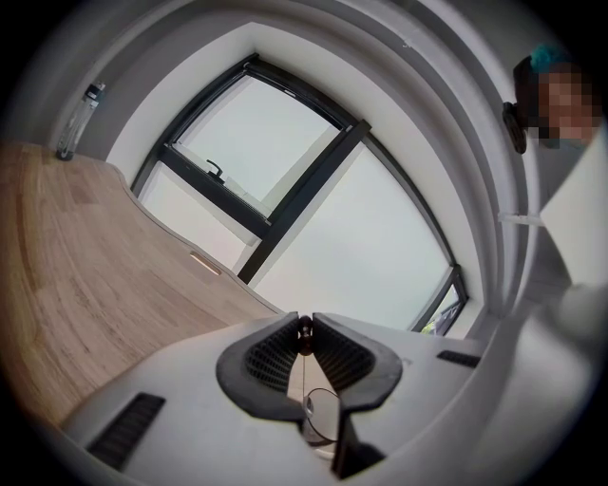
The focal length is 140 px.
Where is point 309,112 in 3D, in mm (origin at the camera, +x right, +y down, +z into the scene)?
(35, -822, 719)

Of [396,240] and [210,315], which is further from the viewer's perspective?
[396,240]

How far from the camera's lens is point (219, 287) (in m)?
0.35

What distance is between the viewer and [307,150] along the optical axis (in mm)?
771

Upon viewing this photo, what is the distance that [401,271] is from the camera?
101.9 cm

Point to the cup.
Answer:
[323, 419]

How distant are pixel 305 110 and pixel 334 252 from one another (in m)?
0.94

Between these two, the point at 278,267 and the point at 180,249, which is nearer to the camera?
the point at 180,249

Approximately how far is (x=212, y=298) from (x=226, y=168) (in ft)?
2.44

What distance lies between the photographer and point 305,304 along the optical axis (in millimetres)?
921

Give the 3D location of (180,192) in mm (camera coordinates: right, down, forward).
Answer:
(-737, -302, 673)

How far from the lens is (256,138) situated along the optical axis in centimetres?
71.1

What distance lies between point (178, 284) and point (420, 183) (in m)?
1.35

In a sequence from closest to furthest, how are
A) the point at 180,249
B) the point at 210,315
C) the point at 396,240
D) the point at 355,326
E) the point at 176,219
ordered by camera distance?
the point at 355,326 < the point at 210,315 < the point at 180,249 < the point at 176,219 < the point at 396,240

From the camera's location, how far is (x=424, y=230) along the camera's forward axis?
3.295 ft

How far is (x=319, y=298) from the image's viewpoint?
0.93m

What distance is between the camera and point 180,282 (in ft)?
0.84

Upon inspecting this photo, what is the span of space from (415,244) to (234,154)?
4.785 feet
